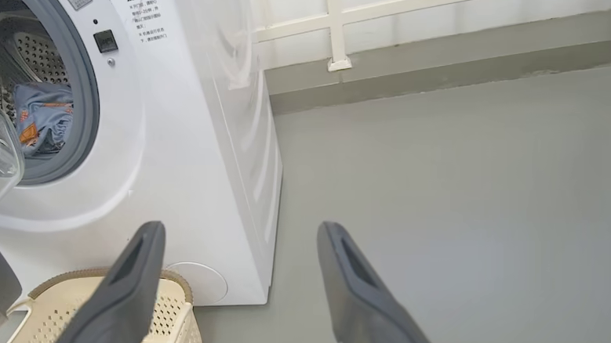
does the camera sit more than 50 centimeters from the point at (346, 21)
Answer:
Yes.
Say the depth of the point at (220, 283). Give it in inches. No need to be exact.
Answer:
22 inches.
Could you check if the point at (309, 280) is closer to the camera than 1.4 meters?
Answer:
Yes.
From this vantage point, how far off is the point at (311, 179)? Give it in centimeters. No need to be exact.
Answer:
85 centimeters.
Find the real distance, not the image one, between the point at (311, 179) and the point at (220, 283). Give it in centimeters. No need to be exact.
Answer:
36 centimeters.
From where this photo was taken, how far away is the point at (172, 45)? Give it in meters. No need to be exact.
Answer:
0.36 meters.
